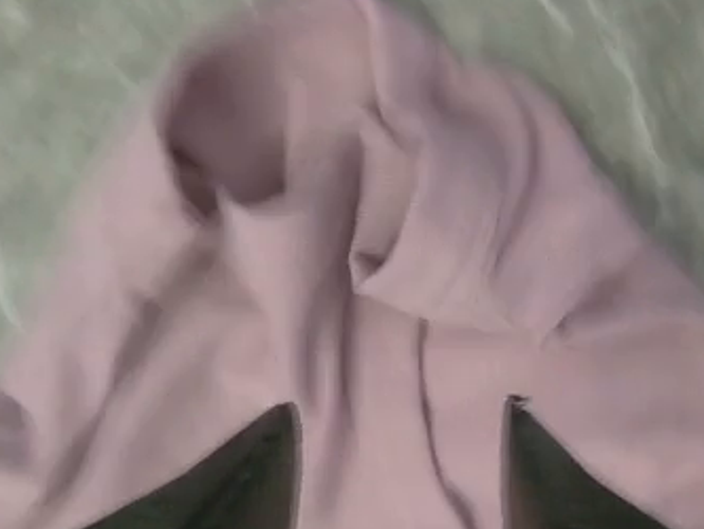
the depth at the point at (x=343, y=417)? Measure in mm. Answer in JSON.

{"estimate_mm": 272}

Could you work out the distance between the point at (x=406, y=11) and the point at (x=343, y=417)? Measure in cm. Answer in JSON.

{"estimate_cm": 12.9}

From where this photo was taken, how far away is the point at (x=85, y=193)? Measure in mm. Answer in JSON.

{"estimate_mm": 293}

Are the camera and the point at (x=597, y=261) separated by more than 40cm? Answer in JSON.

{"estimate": false}

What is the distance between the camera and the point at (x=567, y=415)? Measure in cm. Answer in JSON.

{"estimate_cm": 25.4}

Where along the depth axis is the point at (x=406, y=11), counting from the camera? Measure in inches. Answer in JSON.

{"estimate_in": 10.1}

